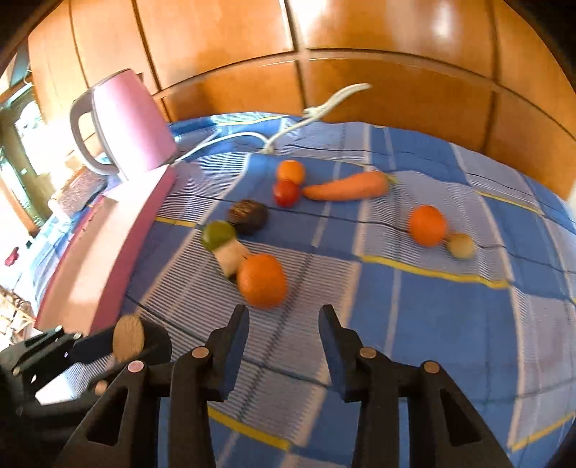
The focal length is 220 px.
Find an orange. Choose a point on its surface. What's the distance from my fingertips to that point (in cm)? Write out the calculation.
Where the fingertips would meet: at (285, 311), depth ~ 12.9 cm
Orange: at (261, 280), depth ~ 14.7 cm
Forward = object depth - fingertip depth = 14.7 - 12.9 = 1.8 cm
Right of the fingertips ~ -1.6 cm
Down from the fingertips ~ -1.7 cm
Straight-line distance = sqrt(forward**2 + right**2 + down**2) = sqrt(1.8**2 + (-1.6)**2 + (-1.7)**2) = 2.9 cm
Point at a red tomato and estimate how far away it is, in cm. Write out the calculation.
Position in the image: (287, 192)
Edge pixels: (273, 193), (299, 193)
Apparent size = 299 - 273 = 26 px
True size ~ 2.8 cm
Distance = focal length * true size / apparent size = 220 * 2.8 / 26 = 23.7 cm
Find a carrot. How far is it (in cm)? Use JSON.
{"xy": [370, 184], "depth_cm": 21.4}
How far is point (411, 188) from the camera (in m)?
0.226
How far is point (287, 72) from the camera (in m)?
0.323
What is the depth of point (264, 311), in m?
0.163
